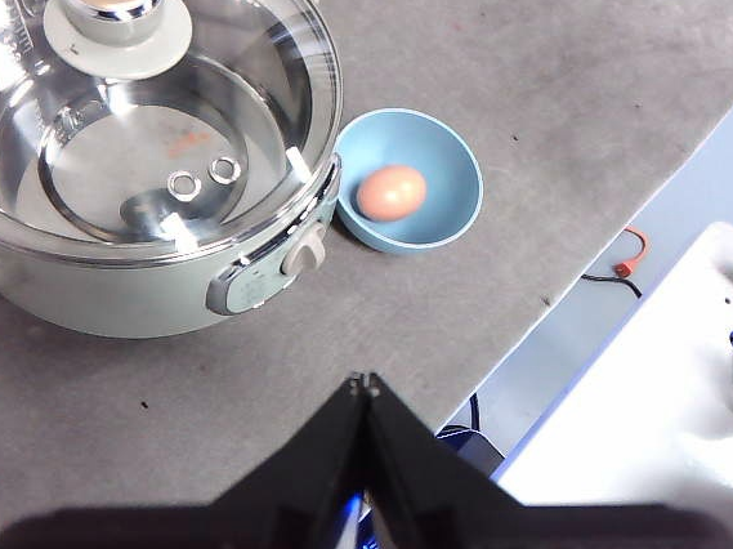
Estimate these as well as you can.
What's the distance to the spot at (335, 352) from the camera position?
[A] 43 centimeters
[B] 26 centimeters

[A] 43 centimeters

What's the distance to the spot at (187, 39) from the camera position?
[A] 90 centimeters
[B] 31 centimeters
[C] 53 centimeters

[B] 31 centimeters

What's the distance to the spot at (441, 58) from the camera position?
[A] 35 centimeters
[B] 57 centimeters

[B] 57 centimeters

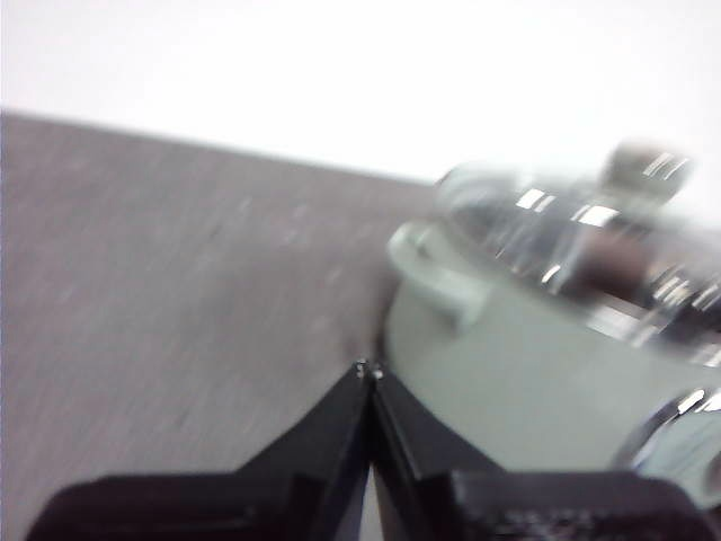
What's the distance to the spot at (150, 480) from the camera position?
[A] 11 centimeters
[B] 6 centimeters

[B] 6 centimeters

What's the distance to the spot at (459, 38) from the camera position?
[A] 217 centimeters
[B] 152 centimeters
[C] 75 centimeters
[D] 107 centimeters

[C] 75 centimeters

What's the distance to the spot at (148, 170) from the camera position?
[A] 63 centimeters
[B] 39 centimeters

[A] 63 centimeters

